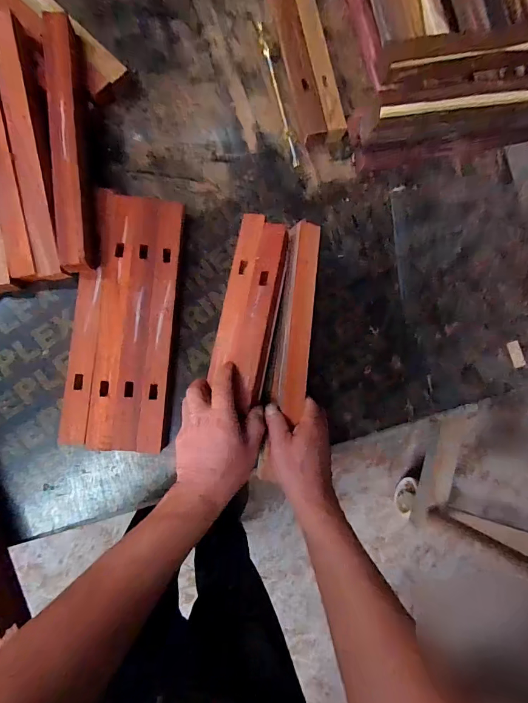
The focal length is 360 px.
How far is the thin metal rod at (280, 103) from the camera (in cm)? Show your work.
Edges: (257, 21), (298, 168)
Real size ~ 23.1 cm
Size in the image = sqrt((298 - 257)**2 + (168 - 21)**2) = 153 px
Distance from the camera = focal length * real size / size in the image = 360 * 23.1 / 153 = 54.4 cm
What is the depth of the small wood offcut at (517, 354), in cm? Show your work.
Edges: (511, 341), (521, 368)
Real size ~ 4.5 cm
Size in the image = sqrt((521 - 511)**2 + (368 - 341)**2) = 29 px
Distance from the camera = focal length * real size / size in the image = 360 * 4.5 / 29 = 55.9 cm
